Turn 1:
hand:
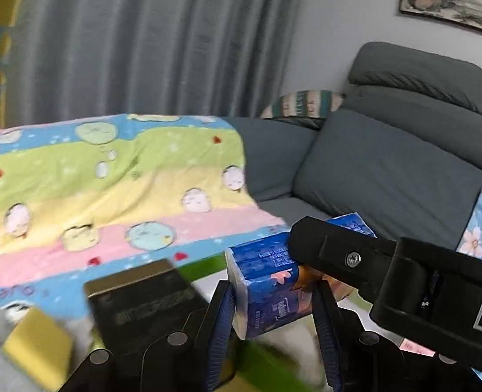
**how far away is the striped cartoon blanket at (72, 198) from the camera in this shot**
49.7 centimetres or so.

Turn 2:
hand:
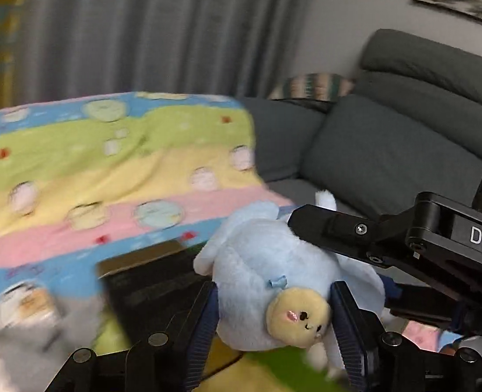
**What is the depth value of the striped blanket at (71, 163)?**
I'd say 48.6 centimetres.

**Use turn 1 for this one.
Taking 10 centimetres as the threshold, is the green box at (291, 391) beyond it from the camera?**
Yes

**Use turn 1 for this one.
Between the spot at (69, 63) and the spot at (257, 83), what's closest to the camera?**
That's the spot at (69, 63).

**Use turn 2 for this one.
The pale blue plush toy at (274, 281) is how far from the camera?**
Estimated at 10.8 centimetres.

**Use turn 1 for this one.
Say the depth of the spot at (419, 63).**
It's roughly 74.8 centimetres from the lens.

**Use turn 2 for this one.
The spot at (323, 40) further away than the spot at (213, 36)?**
Yes

